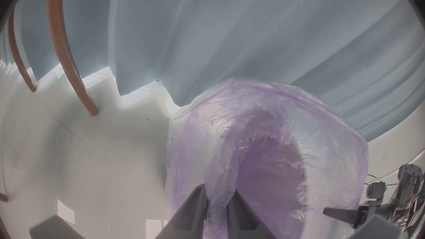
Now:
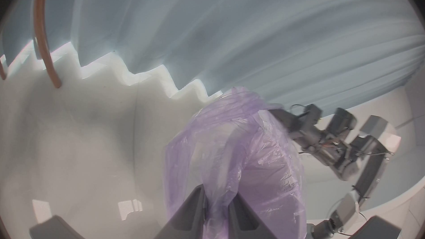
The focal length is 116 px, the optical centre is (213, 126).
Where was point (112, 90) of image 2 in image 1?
[156, 123]
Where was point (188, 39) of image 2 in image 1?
[241, 68]
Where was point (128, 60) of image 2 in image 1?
[174, 91]
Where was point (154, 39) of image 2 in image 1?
[206, 69]
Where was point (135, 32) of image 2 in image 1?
[183, 60]
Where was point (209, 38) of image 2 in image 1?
[268, 66]
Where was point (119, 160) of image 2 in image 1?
[159, 205]
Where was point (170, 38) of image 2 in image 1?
[223, 67]
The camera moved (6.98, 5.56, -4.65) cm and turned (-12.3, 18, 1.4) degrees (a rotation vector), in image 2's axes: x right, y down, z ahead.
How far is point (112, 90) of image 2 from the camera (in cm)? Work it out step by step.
In image 1: (156, 123)
Lens distortion: too large to triangulate
Depth by eye ≈ 30.8 cm
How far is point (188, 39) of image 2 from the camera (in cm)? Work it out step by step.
In image 1: (241, 68)
Lens distortion: too large to triangulate
Depth by eye ≈ 34.0 cm
